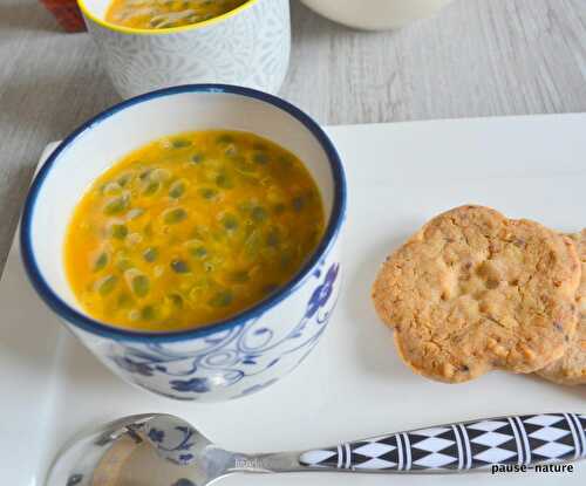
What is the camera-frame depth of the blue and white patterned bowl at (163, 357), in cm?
29.7
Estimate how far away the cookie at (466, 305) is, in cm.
31.9
